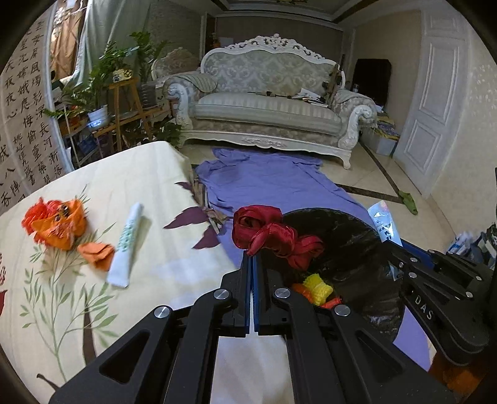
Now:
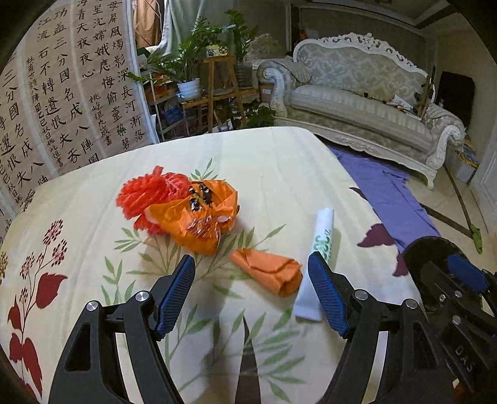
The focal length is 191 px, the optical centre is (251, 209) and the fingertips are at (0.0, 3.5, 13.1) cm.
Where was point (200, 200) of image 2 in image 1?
[61, 214]
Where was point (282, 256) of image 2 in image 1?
[104, 243]
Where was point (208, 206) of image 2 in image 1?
[65, 217]
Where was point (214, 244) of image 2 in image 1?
[66, 241]
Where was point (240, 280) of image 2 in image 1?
[85, 264]
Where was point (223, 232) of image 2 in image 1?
[75, 233]
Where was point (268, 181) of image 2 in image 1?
[115, 195]
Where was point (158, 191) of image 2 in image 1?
[42, 214]
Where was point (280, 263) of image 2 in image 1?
[101, 248]
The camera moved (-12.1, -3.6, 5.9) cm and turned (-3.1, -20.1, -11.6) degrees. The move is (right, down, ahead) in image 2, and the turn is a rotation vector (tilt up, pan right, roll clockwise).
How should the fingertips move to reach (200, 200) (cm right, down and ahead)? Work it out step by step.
In image 1: (61, 214)
Lens distortion: too large to triangulate
Estimated depth ≈ 14.9 cm
Right of the camera = (x − centre x) × depth ÷ focal length = (200 − 251) × 14.9 ÷ 191 = -4.0 cm
Down from the camera = (y − centre y) × depth ÷ focal length = (200 − 209) × 14.9 ÷ 191 = -0.7 cm
Offset = (right, down, depth) − fingertips = (-4.0, -0.7, 14.9) − (0.0, 3.5, 13.1) = (-4.0, -4.2, 1.8) cm
Would the fingertips close on that exact spot? no
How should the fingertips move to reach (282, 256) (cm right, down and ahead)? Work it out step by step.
In image 1: (104, 243)
Lens distortion: too large to triangulate
Estimated depth ≈ 14.2 cm
Right of the camera ≈ 2.4 cm
Down from the camera ≈ 3.7 cm
Offset = (right, down, depth) − fingertips = (2.4, 3.7, 14.2) − (0.0, 3.5, 13.1) = (2.4, 0.2, 1.1) cm
Would the fingertips close on that exact spot? maybe
